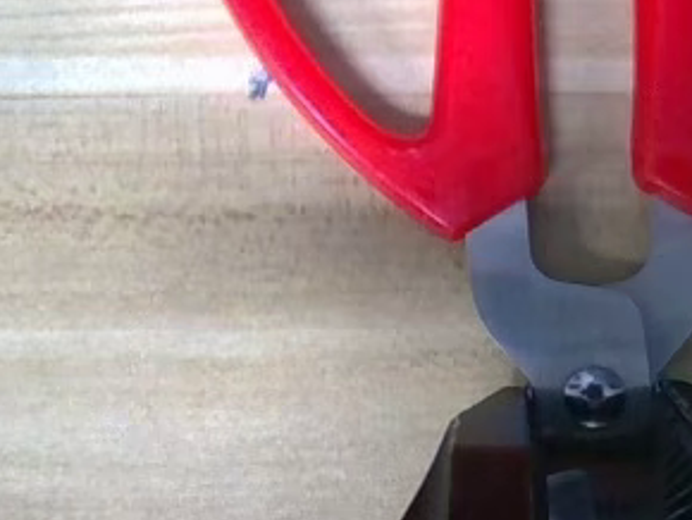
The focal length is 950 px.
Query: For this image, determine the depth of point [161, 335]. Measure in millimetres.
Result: 110
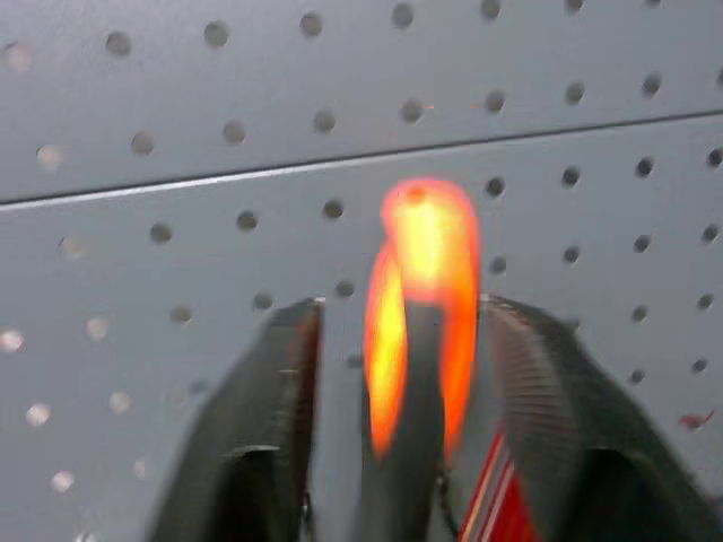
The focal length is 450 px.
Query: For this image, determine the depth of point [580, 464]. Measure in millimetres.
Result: 61
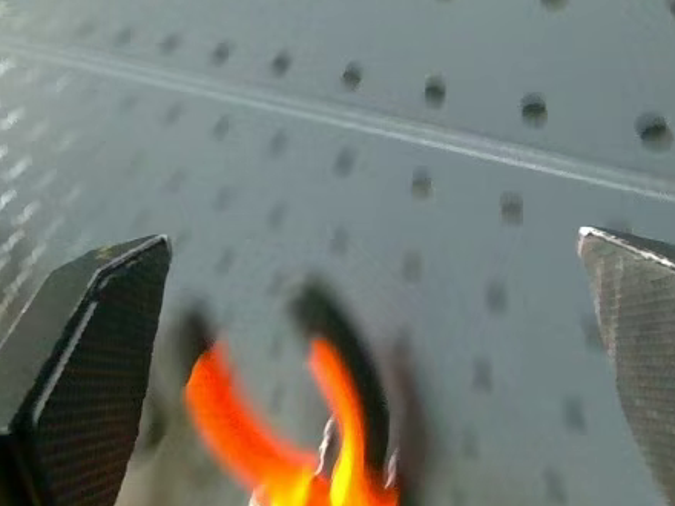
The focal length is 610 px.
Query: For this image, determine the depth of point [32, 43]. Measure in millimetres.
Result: 222
